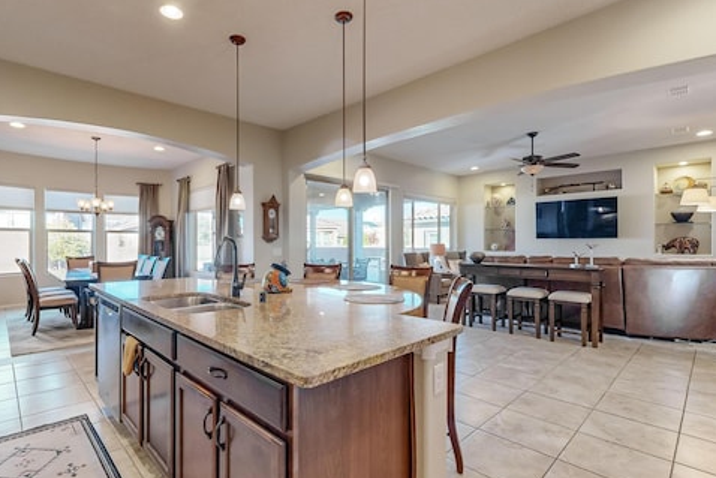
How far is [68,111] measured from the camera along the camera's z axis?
384cm

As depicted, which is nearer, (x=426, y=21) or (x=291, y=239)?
(x=426, y=21)

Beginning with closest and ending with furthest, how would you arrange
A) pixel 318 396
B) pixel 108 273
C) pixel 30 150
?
pixel 318 396 < pixel 108 273 < pixel 30 150

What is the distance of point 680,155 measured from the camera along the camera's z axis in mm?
6786

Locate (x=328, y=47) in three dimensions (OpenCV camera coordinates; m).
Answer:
(-0.26, -1.70, 3.35)

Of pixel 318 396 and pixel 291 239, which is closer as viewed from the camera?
pixel 318 396

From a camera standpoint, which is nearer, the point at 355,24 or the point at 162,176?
the point at 355,24

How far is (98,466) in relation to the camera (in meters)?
2.09

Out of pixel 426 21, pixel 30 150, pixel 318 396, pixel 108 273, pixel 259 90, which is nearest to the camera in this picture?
pixel 318 396

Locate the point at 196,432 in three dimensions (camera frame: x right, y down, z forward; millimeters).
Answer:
(-676, 809, 1566)

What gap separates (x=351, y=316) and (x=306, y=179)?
15.7ft

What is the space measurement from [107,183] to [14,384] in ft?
19.8

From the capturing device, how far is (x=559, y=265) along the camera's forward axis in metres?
4.89

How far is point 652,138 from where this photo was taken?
251 inches

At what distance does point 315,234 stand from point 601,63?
5154mm

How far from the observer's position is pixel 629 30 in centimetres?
269

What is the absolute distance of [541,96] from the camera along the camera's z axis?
3143 millimetres

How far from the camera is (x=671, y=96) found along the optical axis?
4491mm

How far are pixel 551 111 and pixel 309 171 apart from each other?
11.9 feet

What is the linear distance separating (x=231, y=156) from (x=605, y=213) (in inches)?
277

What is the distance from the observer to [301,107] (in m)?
4.82

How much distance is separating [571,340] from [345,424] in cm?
439

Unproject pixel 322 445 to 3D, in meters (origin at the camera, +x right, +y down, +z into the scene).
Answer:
(-0.11, 0.64, 1.16)
